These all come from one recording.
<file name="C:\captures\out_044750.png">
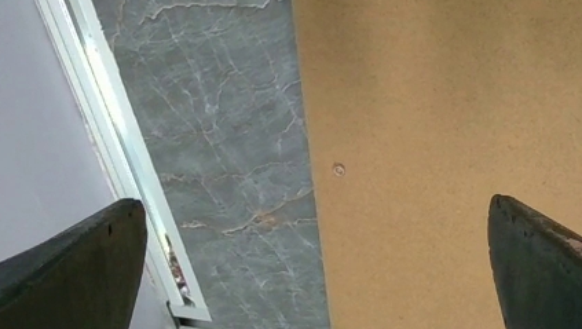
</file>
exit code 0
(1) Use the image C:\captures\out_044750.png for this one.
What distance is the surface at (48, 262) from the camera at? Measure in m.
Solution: 0.102
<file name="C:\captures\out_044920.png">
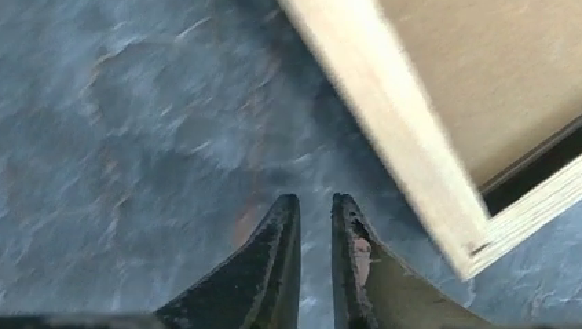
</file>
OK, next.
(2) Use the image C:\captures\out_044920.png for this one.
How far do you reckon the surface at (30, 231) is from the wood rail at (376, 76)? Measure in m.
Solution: 0.086
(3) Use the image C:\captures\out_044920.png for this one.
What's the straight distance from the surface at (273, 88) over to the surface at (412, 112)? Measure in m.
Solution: 0.033
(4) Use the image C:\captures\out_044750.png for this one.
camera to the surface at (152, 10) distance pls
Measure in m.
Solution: 0.234
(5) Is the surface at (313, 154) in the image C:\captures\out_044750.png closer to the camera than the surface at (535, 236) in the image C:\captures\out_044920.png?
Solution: No
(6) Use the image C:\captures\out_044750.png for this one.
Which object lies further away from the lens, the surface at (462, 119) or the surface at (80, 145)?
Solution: surface at (80, 145)
